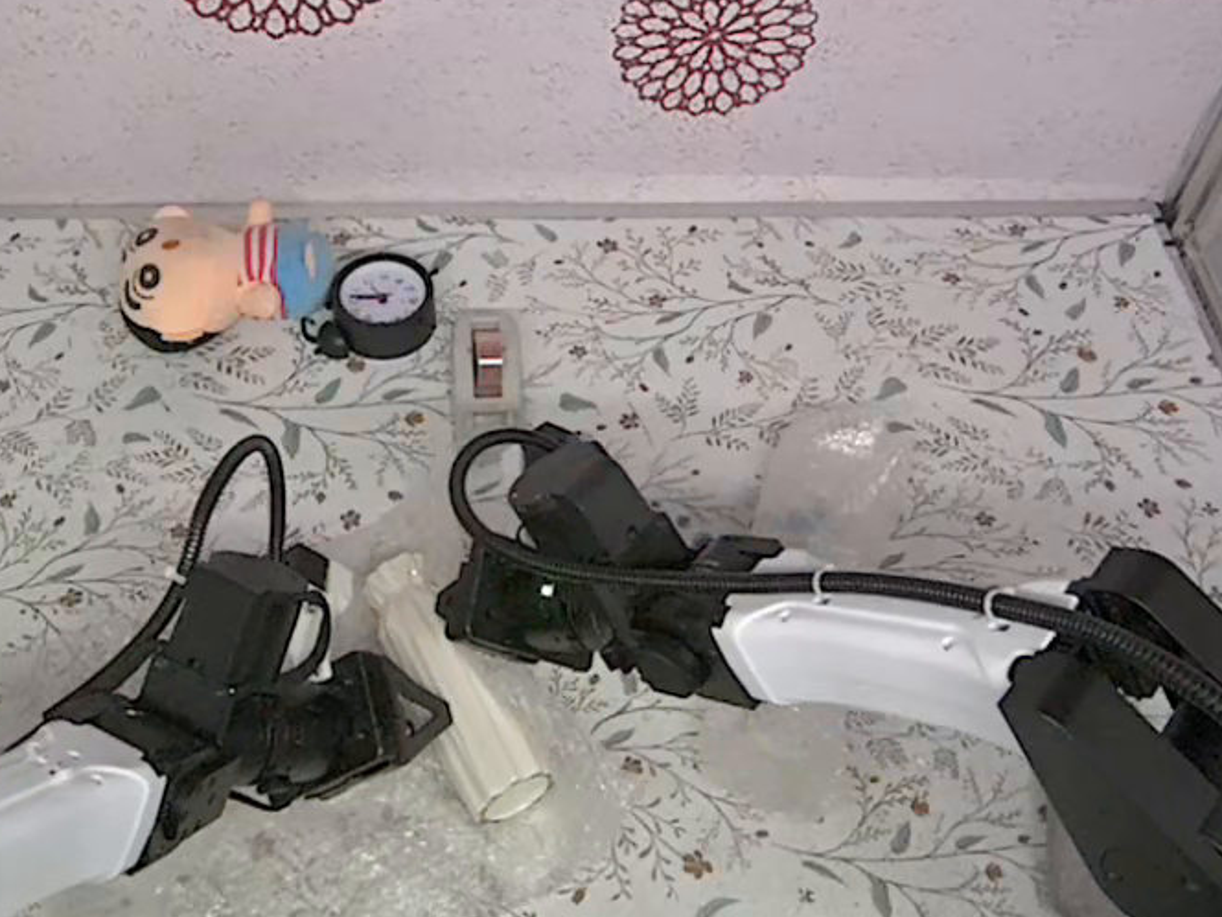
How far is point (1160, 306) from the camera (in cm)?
117.8
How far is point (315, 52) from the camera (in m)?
1.154
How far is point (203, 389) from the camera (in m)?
1.124
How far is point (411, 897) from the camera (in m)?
0.849
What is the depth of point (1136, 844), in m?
0.504
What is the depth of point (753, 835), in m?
0.887
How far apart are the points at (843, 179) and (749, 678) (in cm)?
71.0
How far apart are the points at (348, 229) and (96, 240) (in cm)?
22.6
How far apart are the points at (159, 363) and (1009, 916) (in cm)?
73.8
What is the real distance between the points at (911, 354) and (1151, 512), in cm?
21.7
